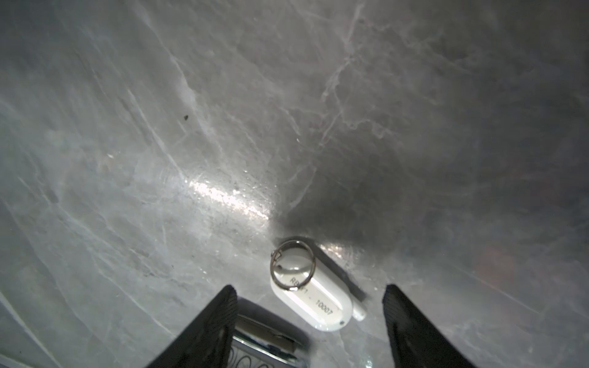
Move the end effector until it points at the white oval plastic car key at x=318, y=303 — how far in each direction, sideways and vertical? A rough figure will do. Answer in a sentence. Before approaching the white oval plastic car key at x=318, y=303, the arm must first move 1 cm to the right and 2 cm down.
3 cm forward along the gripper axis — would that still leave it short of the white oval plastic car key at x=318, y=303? Nope.
